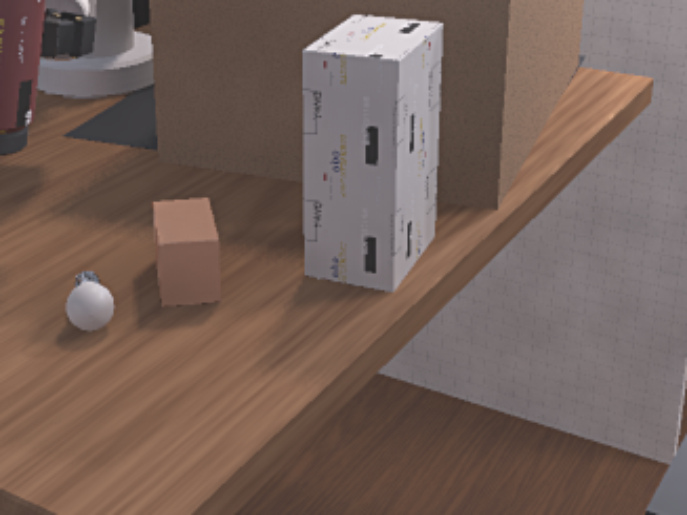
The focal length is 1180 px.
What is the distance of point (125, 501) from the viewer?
0.615m

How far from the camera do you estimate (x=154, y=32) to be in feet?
3.204

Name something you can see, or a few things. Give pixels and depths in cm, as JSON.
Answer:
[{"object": "bulb", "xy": [89, 303], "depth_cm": 75.0}, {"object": "box", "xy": [370, 148], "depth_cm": 77.8}]

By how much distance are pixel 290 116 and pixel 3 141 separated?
28.0 centimetres

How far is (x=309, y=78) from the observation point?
2.536 feet

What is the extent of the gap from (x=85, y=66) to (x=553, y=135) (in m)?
0.464

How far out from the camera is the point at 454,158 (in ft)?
3.073

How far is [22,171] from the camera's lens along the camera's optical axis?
3.312 feet

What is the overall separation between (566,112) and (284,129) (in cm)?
31.6

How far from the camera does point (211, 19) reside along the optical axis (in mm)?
954

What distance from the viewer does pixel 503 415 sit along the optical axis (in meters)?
1.880

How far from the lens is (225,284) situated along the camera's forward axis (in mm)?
827

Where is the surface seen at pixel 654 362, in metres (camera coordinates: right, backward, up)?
(0.435, -1.722, -0.145)

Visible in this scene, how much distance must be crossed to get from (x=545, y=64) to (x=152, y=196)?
373 mm

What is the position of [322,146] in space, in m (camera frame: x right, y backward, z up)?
(-0.014, -0.791, 0.075)
